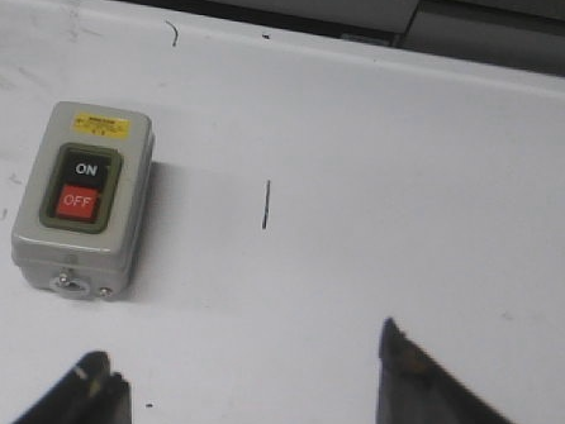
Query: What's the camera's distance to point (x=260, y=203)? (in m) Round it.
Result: 0.39 m.
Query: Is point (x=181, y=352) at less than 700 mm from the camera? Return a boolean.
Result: True
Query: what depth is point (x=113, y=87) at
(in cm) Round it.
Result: 42 cm.
